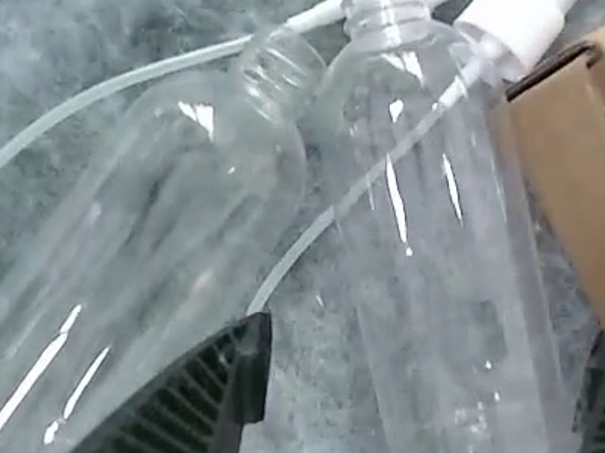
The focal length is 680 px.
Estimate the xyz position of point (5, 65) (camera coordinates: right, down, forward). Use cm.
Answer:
(-7.4, -4.0, 17.7)

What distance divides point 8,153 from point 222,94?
0.178ft

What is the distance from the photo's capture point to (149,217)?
174mm

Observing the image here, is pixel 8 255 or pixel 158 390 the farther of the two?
pixel 8 255

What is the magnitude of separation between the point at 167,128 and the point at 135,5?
3.4 cm

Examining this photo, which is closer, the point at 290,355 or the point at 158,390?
the point at 158,390

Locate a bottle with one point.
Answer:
(461, 256)

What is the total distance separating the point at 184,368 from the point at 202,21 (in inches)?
4.03

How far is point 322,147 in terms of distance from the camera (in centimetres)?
18.0

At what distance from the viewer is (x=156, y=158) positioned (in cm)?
17.4

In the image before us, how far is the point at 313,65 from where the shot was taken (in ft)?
0.593

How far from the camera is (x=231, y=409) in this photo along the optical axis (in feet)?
0.366

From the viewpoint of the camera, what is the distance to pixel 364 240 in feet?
0.583

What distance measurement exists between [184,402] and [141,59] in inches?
4.05

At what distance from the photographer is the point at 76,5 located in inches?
7.07

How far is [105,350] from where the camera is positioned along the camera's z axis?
0.174 metres

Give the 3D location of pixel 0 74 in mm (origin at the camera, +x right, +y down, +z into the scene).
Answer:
(-75, -38, 176)
